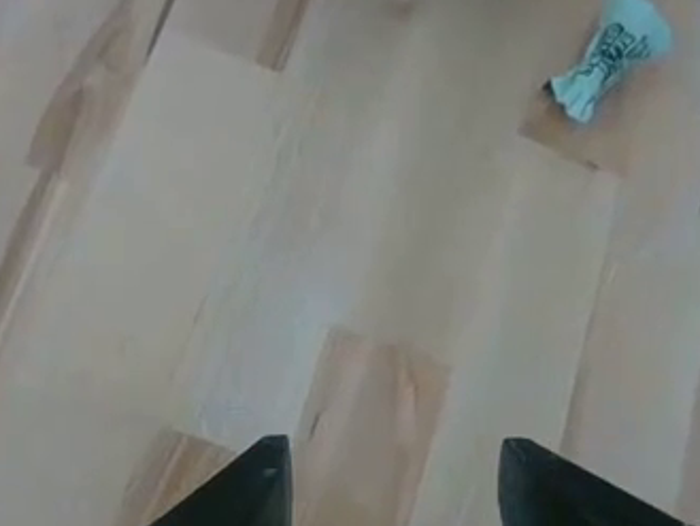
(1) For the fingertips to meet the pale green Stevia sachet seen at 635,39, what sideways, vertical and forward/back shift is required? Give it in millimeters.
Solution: 101 to the right, then 76 up, then 183 forward
